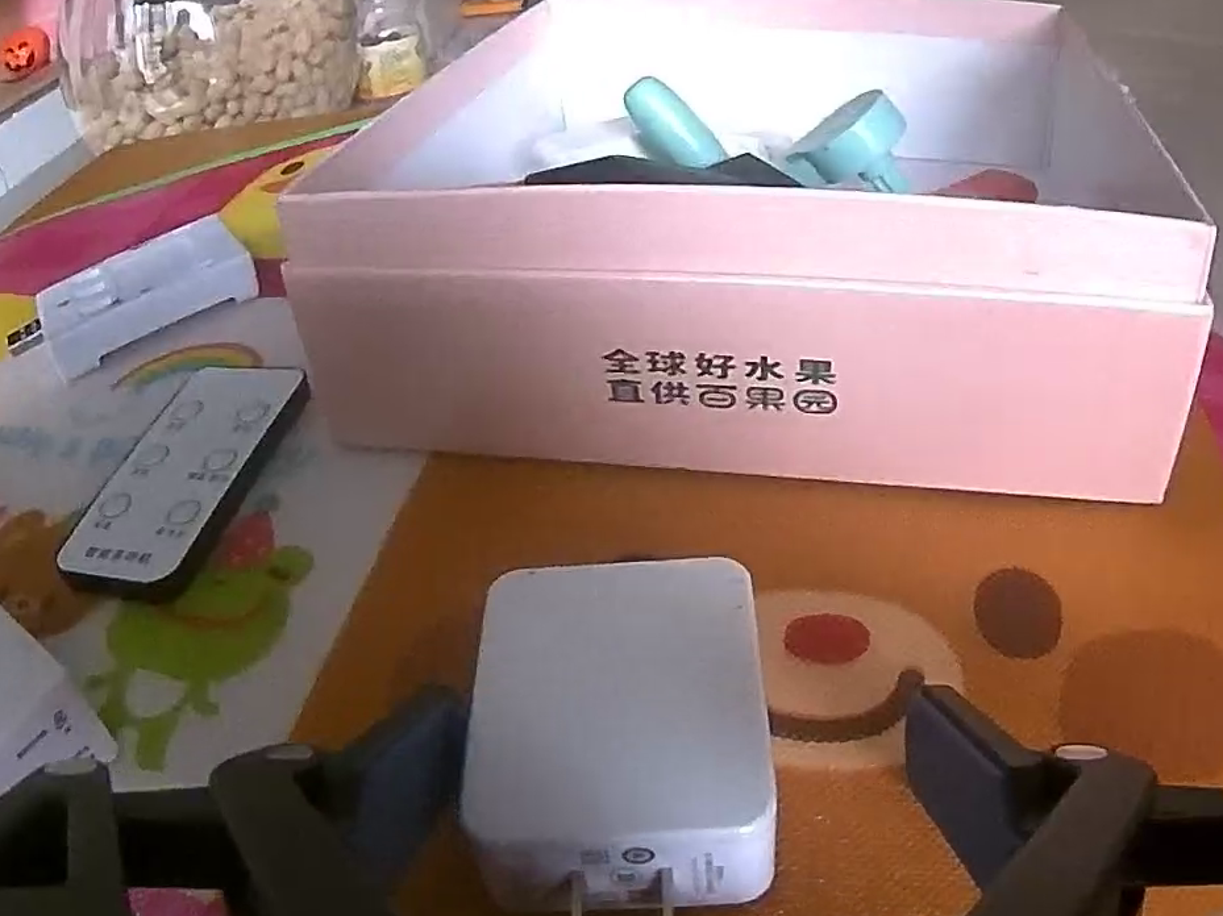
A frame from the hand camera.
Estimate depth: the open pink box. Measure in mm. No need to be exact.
205 millimetres
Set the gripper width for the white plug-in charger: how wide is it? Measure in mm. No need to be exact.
41 millimetres
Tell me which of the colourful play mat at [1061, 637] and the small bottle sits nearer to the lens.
the colourful play mat
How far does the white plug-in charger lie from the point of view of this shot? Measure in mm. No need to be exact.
130 millimetres
